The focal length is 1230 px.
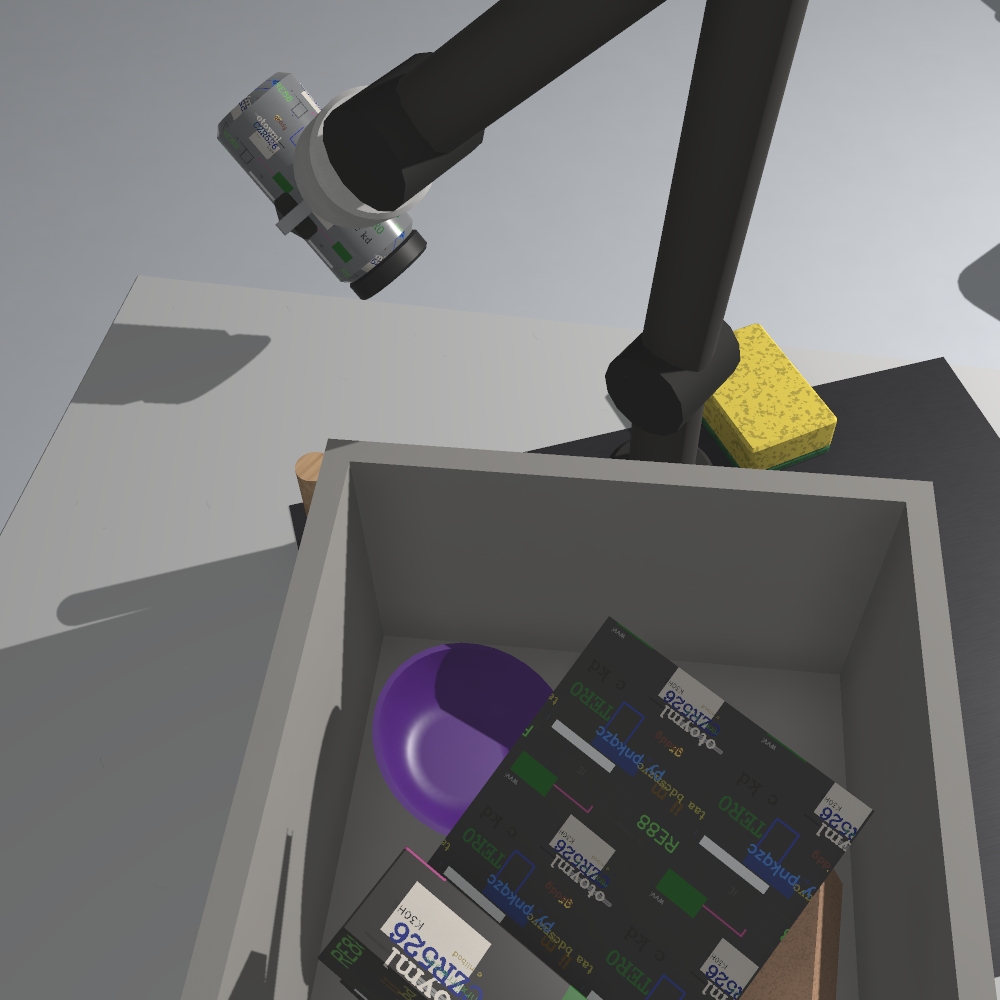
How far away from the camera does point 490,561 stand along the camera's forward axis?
2.205 feet

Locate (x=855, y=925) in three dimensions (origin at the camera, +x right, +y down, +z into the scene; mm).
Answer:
(183, 219, 632)

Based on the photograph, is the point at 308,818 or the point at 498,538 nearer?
the point at 308,818

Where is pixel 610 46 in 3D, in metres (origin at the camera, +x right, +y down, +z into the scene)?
(0.207, -0.851, 2.309)

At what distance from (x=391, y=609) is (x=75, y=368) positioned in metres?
1.27

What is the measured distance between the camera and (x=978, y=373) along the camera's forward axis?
87.1cm

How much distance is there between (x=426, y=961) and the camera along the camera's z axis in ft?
1.53

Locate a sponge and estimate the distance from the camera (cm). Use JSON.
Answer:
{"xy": [767, 409], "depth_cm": 81.1}

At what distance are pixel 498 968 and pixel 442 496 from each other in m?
0.24

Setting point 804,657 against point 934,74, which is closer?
point 804,657

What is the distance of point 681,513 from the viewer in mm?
619

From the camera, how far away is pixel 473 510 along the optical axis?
0.64 m

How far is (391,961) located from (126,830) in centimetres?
27.4

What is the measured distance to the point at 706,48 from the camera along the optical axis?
0.52 m

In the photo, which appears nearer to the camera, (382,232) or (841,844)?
(841,844)

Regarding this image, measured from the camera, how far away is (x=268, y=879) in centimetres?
52.0

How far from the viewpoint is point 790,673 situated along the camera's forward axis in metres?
0.72

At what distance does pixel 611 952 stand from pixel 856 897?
0.20 meters
